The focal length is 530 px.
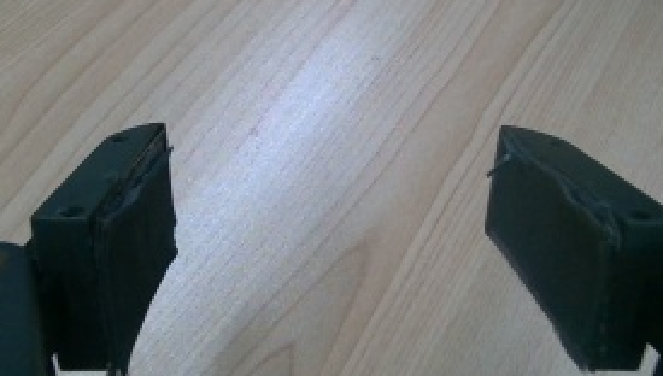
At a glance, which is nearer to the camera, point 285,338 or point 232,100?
point 285,338

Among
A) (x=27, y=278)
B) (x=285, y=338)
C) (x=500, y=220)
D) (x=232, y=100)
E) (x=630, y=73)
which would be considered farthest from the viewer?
(x=630, y=73)

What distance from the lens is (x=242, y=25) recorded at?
0.20 m

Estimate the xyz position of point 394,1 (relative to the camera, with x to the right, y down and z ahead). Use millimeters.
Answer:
(25, -76, 211)

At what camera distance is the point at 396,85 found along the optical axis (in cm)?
19.6

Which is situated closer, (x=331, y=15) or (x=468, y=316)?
(x=468, y=316)

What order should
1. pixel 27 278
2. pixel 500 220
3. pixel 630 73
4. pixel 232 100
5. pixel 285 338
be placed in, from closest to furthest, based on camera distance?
pixel 27 278
pixel 500 220
pixel 285 338
pixel 232 100
pixel 630 73

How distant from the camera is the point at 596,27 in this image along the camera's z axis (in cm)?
21.7

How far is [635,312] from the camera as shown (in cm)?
7.9

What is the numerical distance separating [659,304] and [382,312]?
0.319 ft

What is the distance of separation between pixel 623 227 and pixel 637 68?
0.546 ft

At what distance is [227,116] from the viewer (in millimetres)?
184

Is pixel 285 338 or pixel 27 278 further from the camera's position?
pixel 285 338

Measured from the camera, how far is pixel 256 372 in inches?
6.13

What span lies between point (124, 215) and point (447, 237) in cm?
11.9

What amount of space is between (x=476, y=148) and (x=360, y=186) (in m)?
0.04

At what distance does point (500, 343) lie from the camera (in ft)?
0.55

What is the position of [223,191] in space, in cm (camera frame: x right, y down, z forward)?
(-3.7, 0.1, 17.4)

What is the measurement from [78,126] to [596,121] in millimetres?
188

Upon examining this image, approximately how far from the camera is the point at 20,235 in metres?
0.16

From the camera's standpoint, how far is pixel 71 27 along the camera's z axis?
0.19 meters

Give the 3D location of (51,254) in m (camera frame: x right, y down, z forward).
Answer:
(-0.041, 0.010, 0.074)

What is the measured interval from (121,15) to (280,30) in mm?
62
